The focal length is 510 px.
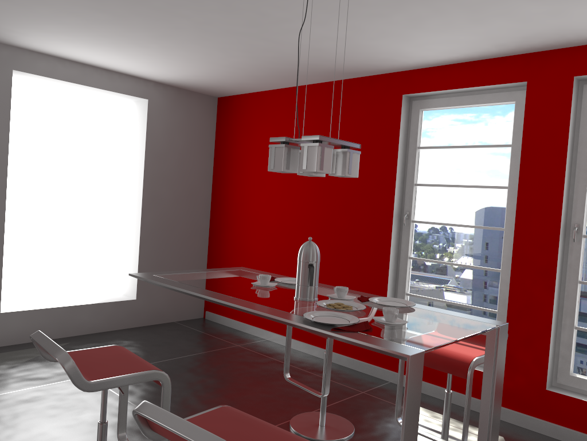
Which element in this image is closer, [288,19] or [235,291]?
[235,291]

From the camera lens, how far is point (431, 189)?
13.7ft

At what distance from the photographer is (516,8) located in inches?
111

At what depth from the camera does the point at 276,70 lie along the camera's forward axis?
4532 mm

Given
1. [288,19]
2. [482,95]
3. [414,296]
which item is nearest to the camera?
[288,19]

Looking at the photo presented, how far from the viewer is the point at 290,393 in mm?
3843

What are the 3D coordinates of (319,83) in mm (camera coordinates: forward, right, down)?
(4890, 245, -1315)

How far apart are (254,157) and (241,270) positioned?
2.58 metres

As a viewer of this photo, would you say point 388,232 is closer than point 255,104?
Yes

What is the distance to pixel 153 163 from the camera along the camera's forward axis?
541 centimetres

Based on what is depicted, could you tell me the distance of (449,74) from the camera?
13.0 ft

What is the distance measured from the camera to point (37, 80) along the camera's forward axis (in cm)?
474

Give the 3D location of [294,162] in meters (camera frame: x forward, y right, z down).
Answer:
(2.34, 0.01, -0.27)

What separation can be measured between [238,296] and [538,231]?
230cm

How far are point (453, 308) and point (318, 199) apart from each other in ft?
5.24

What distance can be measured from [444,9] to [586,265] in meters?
1.93

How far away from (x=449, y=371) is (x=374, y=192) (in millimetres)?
2143

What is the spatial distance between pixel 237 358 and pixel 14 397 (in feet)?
5.93

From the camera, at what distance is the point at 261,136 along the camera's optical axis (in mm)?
5432

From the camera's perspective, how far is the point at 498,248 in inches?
150

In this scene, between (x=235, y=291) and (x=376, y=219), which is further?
(x=376, y=219)

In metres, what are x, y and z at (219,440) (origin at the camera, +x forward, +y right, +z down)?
(1.23, -0.18, 0.53)

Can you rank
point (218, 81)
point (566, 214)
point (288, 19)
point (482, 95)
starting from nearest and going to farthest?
1. point (288, 19)
2. point (566, 214)
3. point (482, 95)
4. point (218, 81)
